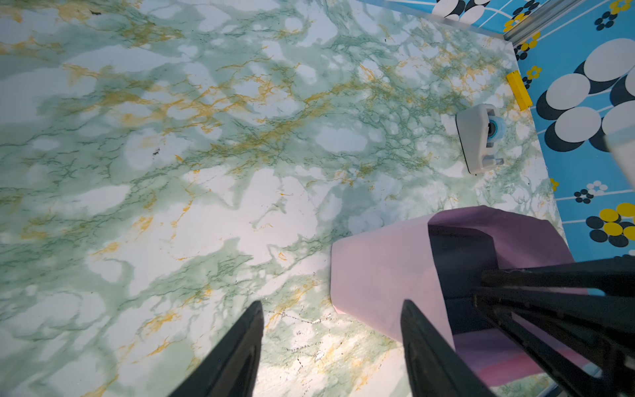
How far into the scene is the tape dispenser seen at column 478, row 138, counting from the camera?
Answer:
~408mm
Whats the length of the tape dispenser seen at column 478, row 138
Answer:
~113mm
